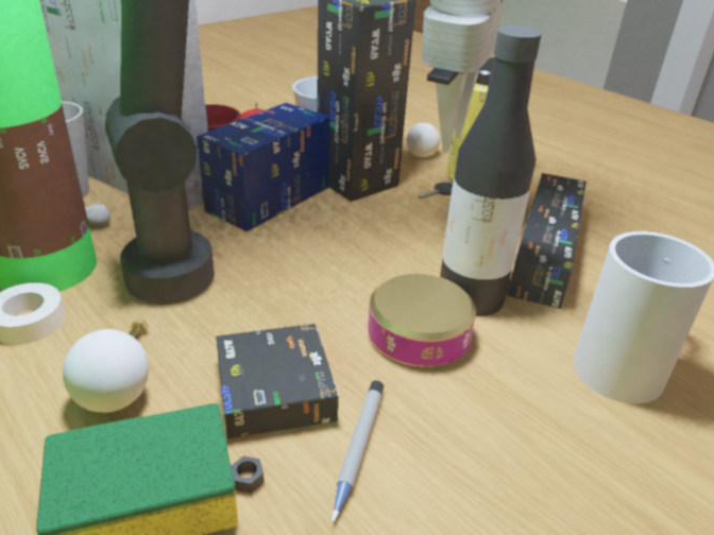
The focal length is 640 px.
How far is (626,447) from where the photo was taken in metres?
0.443

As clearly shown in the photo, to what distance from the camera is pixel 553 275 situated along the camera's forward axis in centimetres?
55.2

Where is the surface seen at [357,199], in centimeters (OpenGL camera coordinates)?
(0.1, 7.7, -71.5)

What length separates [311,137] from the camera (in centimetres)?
67.5

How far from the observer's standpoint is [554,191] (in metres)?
0.666

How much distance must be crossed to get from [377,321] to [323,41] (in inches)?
12.67

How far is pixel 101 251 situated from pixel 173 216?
0.446ft

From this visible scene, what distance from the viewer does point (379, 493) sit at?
1.318 ft

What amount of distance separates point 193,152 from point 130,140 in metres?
0.048

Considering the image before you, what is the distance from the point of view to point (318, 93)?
0.693 m

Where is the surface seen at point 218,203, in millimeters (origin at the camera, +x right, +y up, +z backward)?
(-144, 67, -657)

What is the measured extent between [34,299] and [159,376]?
5.63 inches

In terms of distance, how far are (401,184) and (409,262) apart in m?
0.165

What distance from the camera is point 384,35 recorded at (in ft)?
2.057

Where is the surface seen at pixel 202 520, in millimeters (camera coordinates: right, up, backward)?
(-89, -145, -362)

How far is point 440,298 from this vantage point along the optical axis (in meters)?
0.514

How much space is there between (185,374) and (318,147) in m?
0.312

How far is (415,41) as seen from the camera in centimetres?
126.1

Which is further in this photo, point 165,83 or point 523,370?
point 523,370
